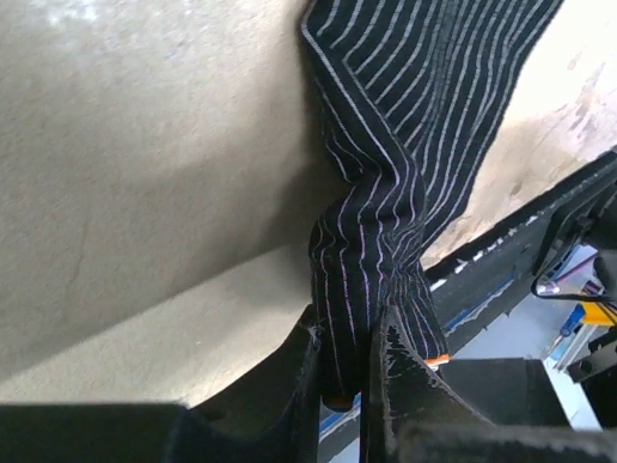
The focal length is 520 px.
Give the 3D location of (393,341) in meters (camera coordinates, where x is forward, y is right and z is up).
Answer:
(0.112, 0.019, -0.024)

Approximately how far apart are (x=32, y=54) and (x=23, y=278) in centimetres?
4.6

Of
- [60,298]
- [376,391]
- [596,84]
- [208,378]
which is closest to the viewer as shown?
[376,391]

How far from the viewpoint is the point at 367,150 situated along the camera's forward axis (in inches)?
5.53

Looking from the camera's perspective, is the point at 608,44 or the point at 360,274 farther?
the point at 608,44

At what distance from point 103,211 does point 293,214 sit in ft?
0.196

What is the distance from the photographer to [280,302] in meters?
0.186

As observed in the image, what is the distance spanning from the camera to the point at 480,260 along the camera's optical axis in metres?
0.308

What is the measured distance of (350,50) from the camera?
130mm

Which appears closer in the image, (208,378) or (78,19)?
(78,19)

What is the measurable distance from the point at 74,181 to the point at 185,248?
0.037 m

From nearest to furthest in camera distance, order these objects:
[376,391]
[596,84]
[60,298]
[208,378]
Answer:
1. [376,391]
2. [60,298]
3. [208,378]
4. [596,84]

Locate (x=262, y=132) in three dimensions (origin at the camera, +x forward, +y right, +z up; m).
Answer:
(0.132, -0.011, 0.025)

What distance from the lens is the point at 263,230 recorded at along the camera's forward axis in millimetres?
156

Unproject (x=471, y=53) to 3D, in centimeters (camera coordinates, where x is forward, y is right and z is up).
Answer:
(16.3, 5.4, 5.9)

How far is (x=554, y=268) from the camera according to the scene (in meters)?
0.437

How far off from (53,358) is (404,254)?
97mm

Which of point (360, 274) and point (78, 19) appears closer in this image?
point (78, 19)

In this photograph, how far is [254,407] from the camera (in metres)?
0.078

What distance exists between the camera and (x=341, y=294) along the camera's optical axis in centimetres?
13.5

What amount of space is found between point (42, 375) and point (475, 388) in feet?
0.489

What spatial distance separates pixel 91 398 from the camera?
0.148 metres

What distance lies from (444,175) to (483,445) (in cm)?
16.0
